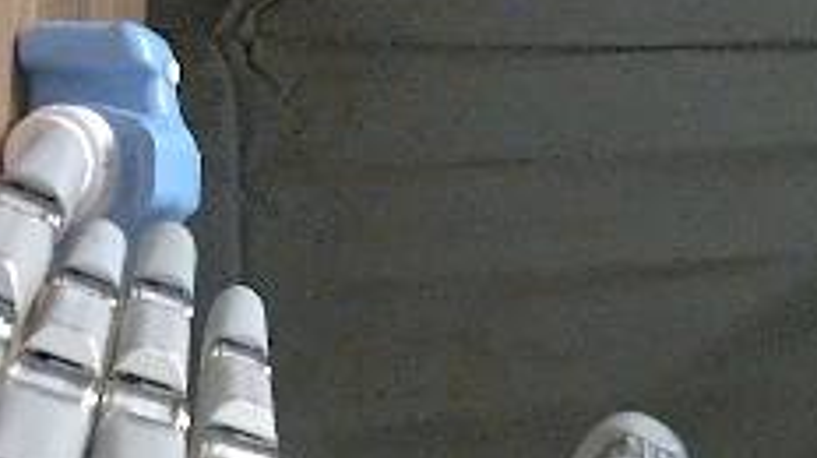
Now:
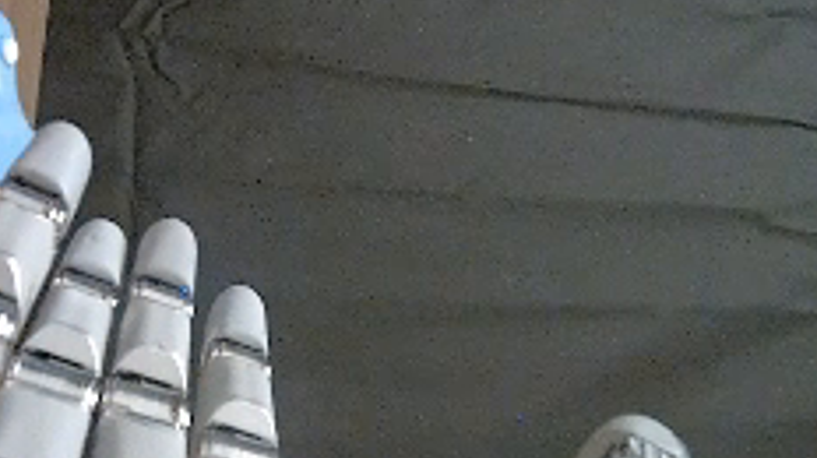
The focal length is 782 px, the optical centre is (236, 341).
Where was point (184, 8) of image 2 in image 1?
[273, 4]
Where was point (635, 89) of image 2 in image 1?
[751, 27]
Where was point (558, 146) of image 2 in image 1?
[670, 96]
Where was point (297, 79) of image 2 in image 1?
[391, 60]
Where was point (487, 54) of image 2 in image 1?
[587, 10]
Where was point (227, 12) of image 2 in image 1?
[315, 2]
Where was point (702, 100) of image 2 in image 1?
out of view
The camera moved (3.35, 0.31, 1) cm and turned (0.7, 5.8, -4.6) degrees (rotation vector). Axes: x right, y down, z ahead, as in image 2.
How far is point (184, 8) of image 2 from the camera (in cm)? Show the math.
Same point in image 1: (273, 4)
Lens distortion: small, but non-square pixels can throw off triangulation
Estimated depth ~ 77.2 cm
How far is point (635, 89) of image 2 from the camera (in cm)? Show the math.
Same point in image 1: (751, 27)
Lens distortion: small, but non-square pixels can throw off triangulation
Estimated depth ~ 79.7 cm
